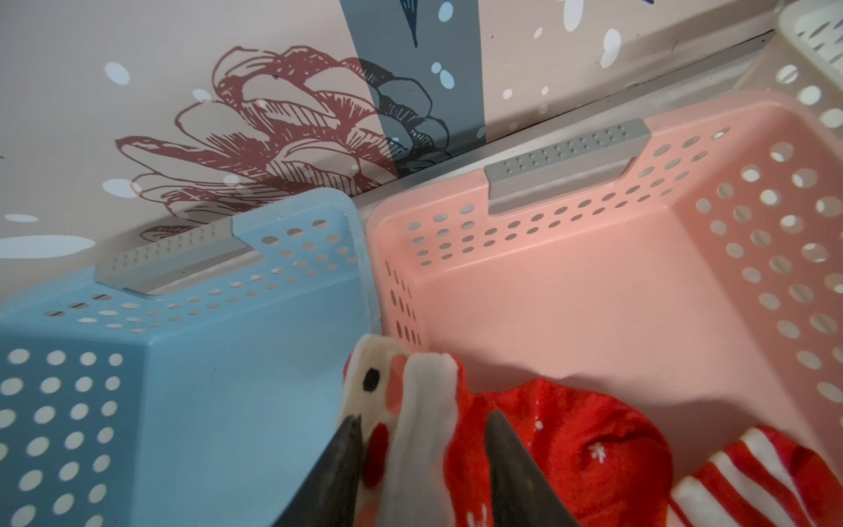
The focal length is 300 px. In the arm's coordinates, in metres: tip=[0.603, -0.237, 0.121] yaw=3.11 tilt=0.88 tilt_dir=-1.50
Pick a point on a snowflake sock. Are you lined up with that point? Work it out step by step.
Snowflake sock: at (570, 434)
Spot straight below the gripper: (419, 424)
Error right in the image ≈ 0.069 m
Error up in the image ≈ -0.010 m
Image right, in the arm's axes = (cos(yaw), sin(yaw)) = (cos(3.11), sin(3.11)) = (-1.000, 0.032)
Image up, in the arm's axes = (-sin(yaw), cos(yaw)) = (-0.032, -1.000)
Move = error right × image right + error up × image up = 0.069 × (-1.000, 0.032) + (-0.010) × (-0.032, -1.000) = (-0.069, 0.012) m
New position = tip + move = (0.603, -0.237) + (-0.069, 0.012) = (0.534, -0.225) m
Distance to move = √((-0.069)² + 0.012²) = 0.070 m
Lined up (within 0.02 m)? 0.070 ≥ 0.02, so no
